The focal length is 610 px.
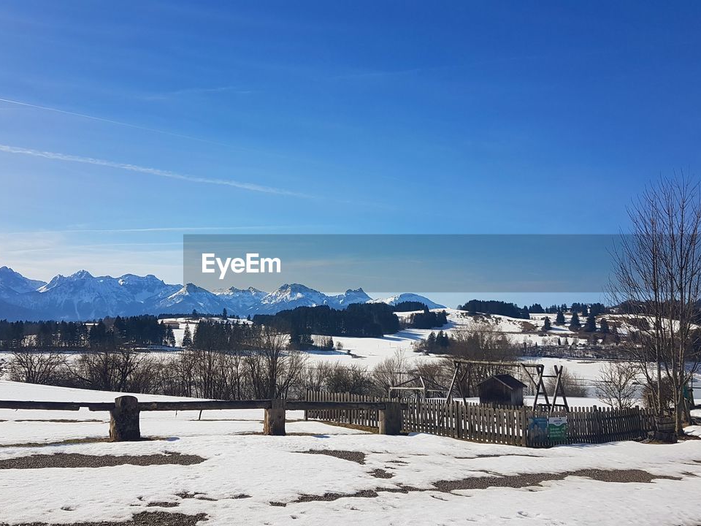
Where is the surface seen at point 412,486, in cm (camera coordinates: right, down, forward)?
(108, 398, 1089)

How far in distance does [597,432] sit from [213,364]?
6216 centimetres

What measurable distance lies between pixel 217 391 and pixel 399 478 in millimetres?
66222

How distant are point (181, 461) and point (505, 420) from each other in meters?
11.2

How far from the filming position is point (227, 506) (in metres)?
8.53

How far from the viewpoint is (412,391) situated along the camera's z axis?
5263cm

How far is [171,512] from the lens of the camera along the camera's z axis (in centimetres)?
802

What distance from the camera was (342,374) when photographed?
234 ft

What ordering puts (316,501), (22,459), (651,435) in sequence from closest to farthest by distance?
(316,501), (22,459), (651,435)

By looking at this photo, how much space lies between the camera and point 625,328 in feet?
103

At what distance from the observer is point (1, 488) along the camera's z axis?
862 cm

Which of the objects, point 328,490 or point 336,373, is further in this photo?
point 336,373

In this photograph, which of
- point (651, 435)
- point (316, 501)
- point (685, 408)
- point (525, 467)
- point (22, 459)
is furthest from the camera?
point (685, 408)

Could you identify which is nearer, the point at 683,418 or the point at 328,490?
the point at 328,490

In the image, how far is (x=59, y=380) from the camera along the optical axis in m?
72.8

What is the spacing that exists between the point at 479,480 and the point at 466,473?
669 millimetres

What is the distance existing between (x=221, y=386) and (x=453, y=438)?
58543 millimetres

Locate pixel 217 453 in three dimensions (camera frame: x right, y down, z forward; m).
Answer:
(-2.81, 4.03, 12.81)

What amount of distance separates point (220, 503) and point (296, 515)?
1183 millimetres

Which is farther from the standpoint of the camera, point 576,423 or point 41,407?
point 576,423

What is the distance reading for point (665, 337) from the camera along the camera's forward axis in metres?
26.0

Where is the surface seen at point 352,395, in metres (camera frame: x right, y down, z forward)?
(0.06, 5.83, 26.84)

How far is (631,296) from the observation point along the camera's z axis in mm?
26851
